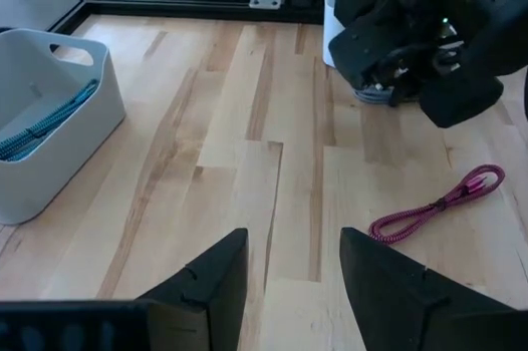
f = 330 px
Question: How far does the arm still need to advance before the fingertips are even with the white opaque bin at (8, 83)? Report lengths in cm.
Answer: That'd be 29.1 centimeters.

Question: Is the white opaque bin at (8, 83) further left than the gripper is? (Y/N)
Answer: Y

